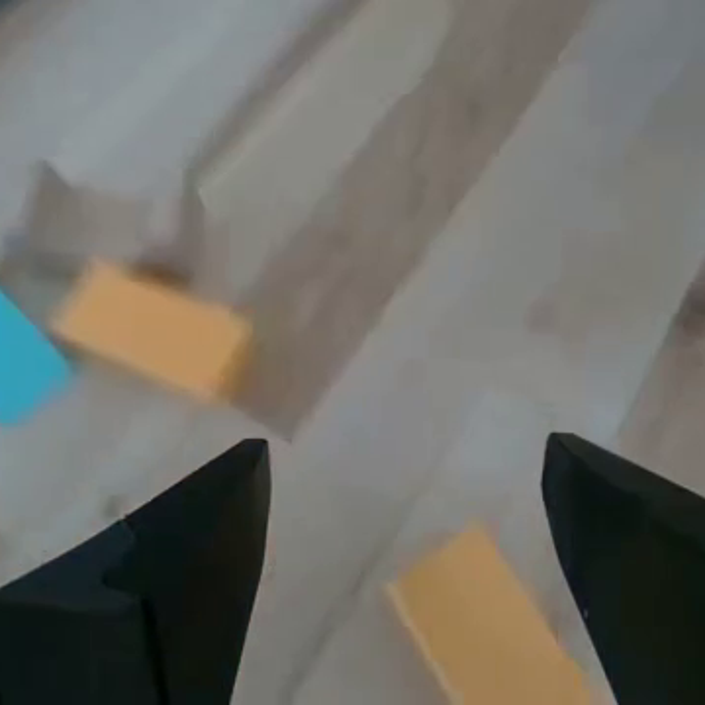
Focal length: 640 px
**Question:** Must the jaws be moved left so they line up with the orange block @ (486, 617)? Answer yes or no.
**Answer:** No

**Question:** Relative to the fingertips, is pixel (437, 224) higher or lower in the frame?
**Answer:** Higher

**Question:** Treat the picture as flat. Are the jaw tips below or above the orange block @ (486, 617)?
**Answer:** Above

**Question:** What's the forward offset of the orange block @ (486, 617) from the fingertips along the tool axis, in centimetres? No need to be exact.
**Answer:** 3 centimetres

